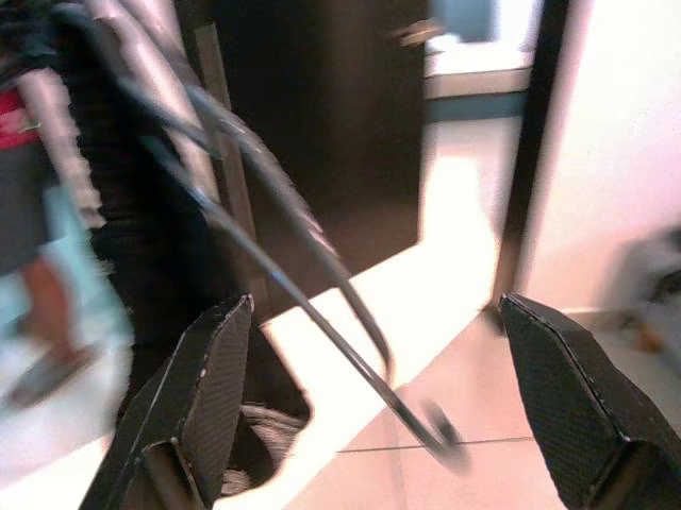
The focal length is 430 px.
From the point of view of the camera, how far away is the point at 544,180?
100.1 cm

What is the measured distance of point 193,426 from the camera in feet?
0.236

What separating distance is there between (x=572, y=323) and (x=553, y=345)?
0.017 meters

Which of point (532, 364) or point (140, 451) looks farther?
point (532, 364)

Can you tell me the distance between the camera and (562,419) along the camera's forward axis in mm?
82

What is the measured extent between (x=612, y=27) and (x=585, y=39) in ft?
0.182

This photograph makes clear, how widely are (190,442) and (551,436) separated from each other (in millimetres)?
69

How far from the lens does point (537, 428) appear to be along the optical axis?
0.093 meters

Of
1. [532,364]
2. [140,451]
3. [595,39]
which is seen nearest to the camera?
[140,451]

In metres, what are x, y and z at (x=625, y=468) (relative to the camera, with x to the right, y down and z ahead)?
(0.044, 0.034, 0.067)

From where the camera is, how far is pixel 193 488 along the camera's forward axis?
0.237 feet

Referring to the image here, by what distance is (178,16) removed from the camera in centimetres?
81.0

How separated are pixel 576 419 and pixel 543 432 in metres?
0.015

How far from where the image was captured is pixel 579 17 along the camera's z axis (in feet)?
2.811

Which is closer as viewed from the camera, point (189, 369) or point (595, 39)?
point (189, 369)

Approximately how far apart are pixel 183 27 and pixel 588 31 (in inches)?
31.82

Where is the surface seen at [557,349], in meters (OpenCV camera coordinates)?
(0.043, 0.020, 0.085)

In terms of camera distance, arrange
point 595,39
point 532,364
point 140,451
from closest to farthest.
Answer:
point 140,451
point 532,364
point 595,39

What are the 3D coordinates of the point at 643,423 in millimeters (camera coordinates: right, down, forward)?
(48, 28, 68)

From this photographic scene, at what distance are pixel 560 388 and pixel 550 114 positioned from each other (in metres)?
1.000

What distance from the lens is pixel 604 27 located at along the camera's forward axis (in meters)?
0.864

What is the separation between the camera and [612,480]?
0.069 metres
